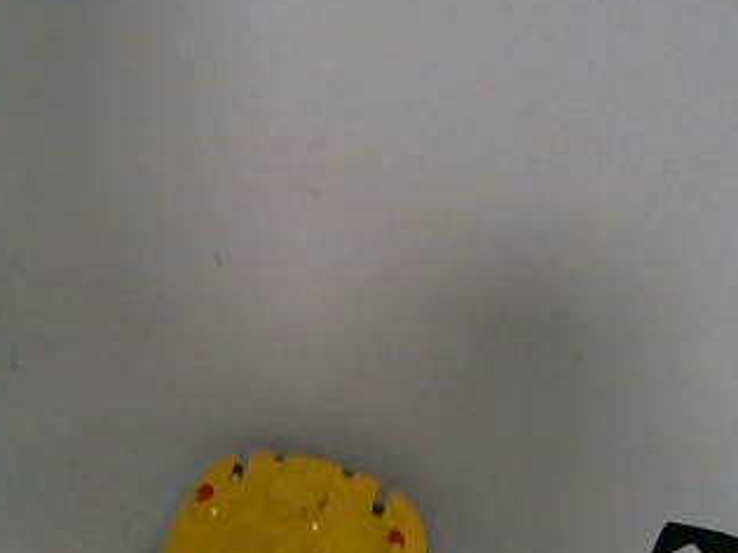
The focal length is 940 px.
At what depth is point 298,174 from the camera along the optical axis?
160 mm

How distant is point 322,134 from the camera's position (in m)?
0.16

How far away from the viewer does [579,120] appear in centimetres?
15.1

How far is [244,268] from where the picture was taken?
164mm

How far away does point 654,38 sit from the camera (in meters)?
0.15

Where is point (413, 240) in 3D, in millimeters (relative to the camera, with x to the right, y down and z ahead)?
(7, -6, 159)

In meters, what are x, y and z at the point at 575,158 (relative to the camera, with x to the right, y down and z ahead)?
(0.031, -0.018, 0.152)

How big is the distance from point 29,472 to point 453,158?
0.10 metres

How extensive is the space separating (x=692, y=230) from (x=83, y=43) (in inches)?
4.10

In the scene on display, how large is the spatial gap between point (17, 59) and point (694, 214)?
0.12m

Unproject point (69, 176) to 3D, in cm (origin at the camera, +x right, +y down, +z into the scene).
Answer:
(-5.4, -1.8, 16.6)

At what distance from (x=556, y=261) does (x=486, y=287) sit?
0.01m

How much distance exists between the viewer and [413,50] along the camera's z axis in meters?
0.15

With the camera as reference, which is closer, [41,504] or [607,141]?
[607,141]

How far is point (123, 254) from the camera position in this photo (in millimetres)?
167

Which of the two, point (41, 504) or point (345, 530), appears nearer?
point (345, 530)

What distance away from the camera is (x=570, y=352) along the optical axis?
6.20 inches

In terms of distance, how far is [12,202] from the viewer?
0.17 meters

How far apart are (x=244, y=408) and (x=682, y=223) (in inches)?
3.09

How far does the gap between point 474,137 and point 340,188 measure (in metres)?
0.02
